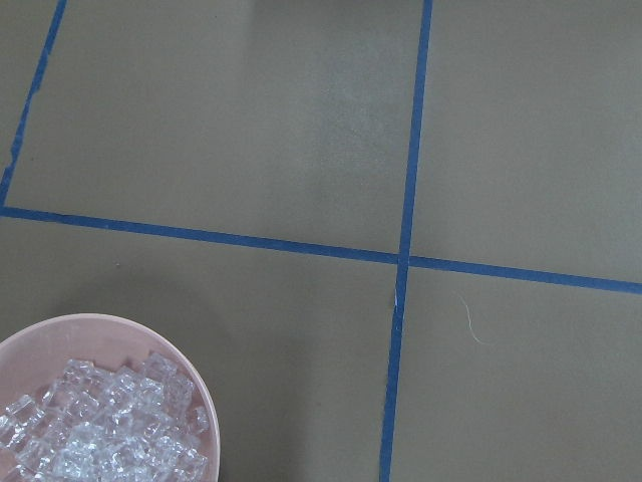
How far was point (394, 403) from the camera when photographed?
415 mm

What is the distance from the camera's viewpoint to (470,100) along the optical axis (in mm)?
484

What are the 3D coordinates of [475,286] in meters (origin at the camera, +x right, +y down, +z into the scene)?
(0.145, 0.045, 0.438)

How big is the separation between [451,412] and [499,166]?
242mm

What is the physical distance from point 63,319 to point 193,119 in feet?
0.778

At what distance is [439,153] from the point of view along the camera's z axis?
47.0cm

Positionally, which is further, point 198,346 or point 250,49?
point 250,49

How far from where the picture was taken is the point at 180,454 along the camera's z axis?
0.372 meters

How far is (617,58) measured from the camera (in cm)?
49.4

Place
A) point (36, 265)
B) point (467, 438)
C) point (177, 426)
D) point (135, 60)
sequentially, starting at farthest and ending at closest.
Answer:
point (135, 60), point (36, 265), point (467, 438), point (177, 426)

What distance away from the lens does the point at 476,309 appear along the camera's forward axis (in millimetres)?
433

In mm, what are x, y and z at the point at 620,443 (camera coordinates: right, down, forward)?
(262, 179, 405)

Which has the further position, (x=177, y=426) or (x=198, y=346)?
(x=198, y=346)

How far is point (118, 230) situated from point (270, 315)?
0.564 ft

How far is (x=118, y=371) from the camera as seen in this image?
1.307ft

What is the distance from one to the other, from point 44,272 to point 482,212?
0.428 metres

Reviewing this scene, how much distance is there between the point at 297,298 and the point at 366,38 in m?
0.290

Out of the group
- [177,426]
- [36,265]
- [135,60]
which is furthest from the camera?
[135,60]

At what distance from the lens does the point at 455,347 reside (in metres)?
0.425

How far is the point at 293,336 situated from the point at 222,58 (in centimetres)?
30.3

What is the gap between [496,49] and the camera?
1.633 ft

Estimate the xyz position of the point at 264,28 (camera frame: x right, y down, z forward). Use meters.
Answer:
(-0.063, -0.230, 0.506)

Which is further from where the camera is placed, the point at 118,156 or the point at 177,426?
the point at 118,156
